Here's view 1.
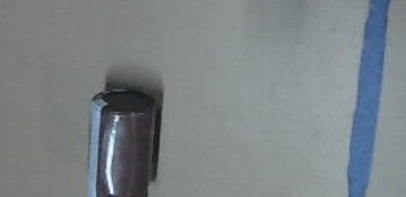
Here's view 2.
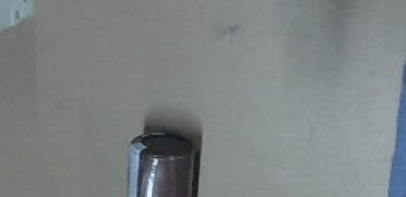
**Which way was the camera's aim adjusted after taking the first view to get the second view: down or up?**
Up

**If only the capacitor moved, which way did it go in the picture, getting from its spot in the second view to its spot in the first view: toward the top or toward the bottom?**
Toward the top

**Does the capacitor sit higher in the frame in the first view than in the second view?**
Yes

